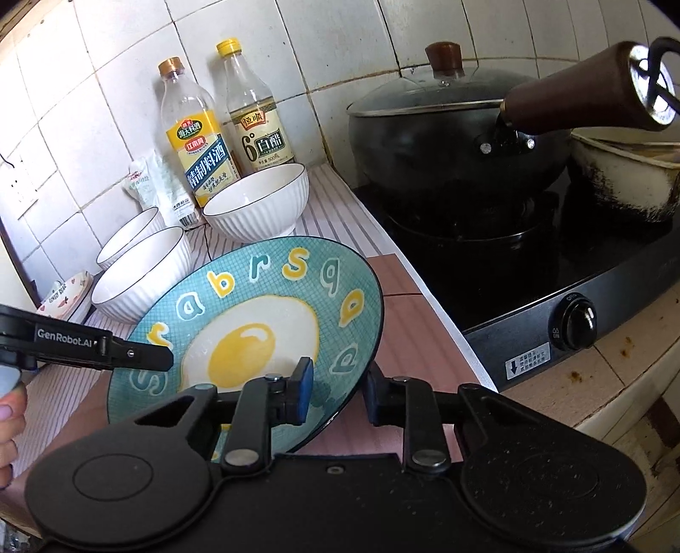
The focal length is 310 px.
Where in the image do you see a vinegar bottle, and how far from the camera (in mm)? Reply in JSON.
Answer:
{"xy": [255, 115], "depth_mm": 359}

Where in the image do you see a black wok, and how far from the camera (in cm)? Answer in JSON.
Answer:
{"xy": [451, 149], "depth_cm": 22.8}

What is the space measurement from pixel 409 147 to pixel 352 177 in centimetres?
26.2

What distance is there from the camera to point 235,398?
8.7 cm

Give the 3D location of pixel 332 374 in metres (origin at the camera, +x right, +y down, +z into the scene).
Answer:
(-0.001, 0.039, 0.147)

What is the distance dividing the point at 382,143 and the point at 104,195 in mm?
481

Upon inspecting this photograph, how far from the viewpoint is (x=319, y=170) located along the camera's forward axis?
46.5 cm

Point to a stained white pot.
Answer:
(625, 179)

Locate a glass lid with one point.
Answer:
[429,92]

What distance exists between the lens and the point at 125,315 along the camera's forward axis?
23.4 cm

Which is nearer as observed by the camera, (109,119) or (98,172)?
(109,119)

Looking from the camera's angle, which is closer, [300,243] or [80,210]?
[300,243]

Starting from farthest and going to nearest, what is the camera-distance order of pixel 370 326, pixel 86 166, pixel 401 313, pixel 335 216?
pixel 86 166 → pixel 335 216 → pixel 401 313 → pixel 370 326

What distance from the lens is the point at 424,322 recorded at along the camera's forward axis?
0.590ft

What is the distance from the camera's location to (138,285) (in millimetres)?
224

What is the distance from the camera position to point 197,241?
0.404 m

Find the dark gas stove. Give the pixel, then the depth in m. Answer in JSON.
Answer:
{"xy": [565, 315], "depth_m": 0.211}

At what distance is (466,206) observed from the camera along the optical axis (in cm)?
26.7

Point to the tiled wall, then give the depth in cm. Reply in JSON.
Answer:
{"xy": [106, 77], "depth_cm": 31.1}

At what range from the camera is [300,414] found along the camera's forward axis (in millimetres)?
97

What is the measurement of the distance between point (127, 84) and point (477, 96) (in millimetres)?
494

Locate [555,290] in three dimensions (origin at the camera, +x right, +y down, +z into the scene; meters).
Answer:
(0.192, -0.003, 0.221)

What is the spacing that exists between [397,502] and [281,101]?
50.6 centimetres
